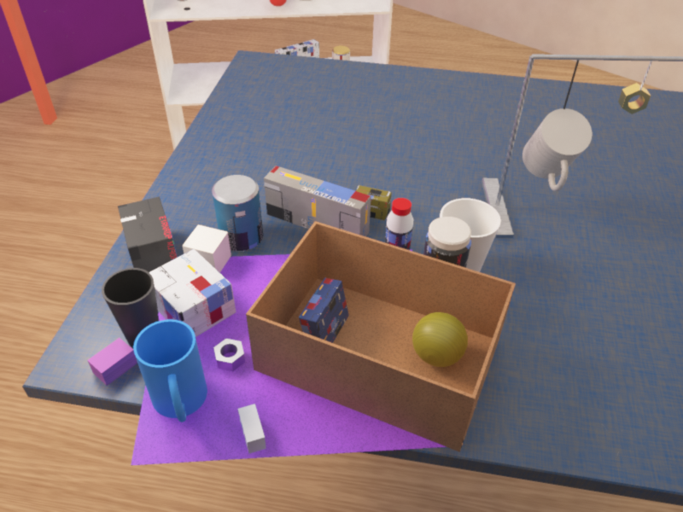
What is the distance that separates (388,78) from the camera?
1498 mm

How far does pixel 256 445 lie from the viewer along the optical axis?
2.580ft

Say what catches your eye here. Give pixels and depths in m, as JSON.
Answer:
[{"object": "cup", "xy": [131, 291], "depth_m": 0.897}, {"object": "bottle", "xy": [399, 224], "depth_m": 0.995}]

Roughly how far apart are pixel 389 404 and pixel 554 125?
1.712 ft

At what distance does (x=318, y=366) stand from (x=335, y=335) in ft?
0.364

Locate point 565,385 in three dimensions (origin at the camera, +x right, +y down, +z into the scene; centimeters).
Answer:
(31.1, 17.9, 87.5)

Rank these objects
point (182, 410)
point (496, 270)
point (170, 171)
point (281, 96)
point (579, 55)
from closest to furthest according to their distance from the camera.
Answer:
point (182, 410) → point (579, 55) → point (496, 270) → point (170, 171) → point (281, 96)

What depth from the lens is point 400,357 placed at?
901mm

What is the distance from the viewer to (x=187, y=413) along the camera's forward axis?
0.829m

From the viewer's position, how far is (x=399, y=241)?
1017mm

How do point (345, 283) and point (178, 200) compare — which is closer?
point (345, 283)

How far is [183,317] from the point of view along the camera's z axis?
34.82 inches

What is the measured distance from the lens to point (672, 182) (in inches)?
47.88

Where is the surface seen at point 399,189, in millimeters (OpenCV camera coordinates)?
(110, -126, 1190)

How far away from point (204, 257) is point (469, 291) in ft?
1.350

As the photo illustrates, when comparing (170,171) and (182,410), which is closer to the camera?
(182,410)

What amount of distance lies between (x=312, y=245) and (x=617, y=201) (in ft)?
1.991

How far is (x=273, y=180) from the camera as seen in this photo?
106.8 centimetres
